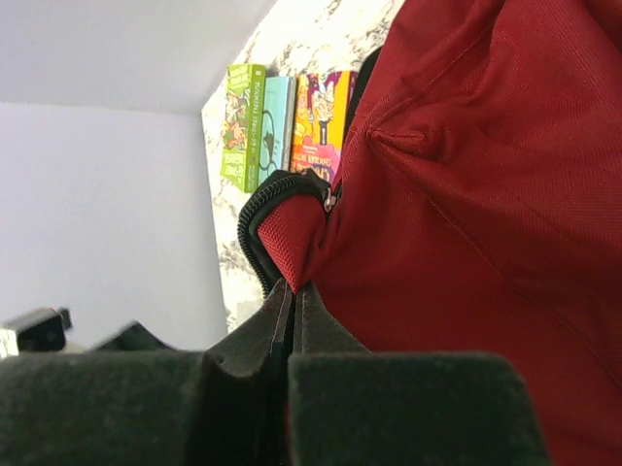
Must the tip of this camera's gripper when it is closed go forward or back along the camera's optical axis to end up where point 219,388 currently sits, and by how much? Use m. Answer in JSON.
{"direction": "back", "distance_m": 0.108}

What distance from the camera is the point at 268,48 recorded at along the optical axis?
59.8 centimetres

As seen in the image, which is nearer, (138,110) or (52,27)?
(52,27)

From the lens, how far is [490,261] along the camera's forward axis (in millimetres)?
204

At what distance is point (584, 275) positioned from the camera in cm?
18.6

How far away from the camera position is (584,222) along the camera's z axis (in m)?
0.177

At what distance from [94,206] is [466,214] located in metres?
0.808

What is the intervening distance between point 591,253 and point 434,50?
0.139m

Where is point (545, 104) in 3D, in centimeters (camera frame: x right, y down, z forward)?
(12.3, -7.0, 19.9)

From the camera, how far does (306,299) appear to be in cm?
11.7

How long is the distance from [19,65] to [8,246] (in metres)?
0.328

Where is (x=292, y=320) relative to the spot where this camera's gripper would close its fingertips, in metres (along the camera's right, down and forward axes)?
(0.000, 0.003, -0.048)

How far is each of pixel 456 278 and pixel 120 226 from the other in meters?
0.792

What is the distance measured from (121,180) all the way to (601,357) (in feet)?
2.873

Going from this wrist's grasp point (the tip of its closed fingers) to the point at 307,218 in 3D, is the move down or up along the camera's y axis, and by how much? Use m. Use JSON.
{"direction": "up", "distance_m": 0.026}

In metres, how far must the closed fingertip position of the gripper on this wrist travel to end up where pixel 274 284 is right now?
0.015

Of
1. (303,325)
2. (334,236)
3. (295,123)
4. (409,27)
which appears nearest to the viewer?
(303,325)

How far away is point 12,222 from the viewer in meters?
0.720

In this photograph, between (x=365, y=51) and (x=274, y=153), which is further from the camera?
(x=274, y=153)

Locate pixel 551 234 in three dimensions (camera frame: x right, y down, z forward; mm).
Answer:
(117, -1, 185)

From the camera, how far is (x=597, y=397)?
0.585 ft

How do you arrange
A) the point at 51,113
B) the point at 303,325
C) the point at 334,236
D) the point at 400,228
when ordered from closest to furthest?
1. the point at 303,325
2. the point at 334,236
3. the point at 400,228
4. the point at 51,113

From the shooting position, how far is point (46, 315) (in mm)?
354

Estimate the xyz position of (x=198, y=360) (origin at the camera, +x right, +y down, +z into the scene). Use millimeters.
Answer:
(-11, 12, 37)

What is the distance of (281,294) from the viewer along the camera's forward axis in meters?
0.122

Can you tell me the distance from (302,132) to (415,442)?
19.65 inches

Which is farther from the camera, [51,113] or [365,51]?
[51,113]
